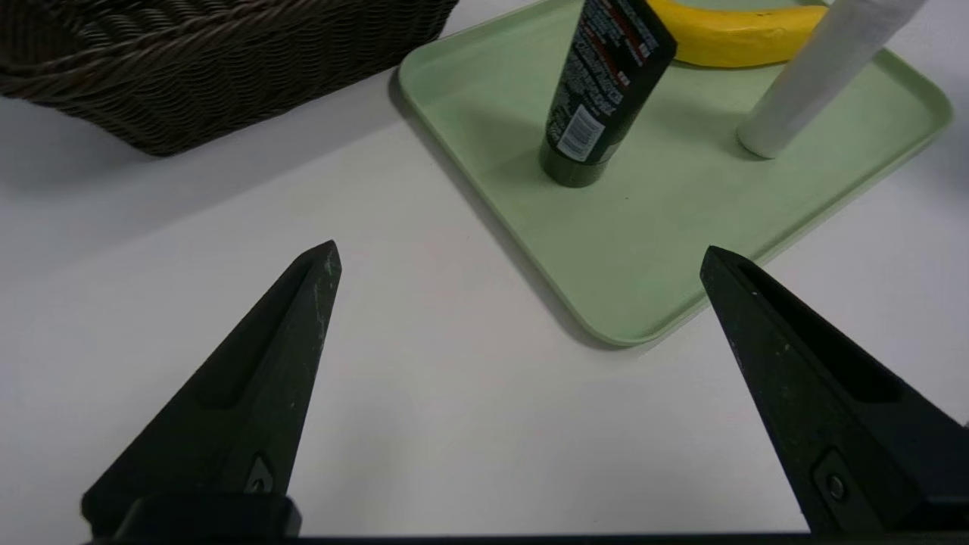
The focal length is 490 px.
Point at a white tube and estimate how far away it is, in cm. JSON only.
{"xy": [859, 25], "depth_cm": 26.7}
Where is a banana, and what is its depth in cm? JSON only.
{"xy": [724, 38], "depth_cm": 37.0}
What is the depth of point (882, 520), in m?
0.07
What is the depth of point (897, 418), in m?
0.07
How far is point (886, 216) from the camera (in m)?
0.35
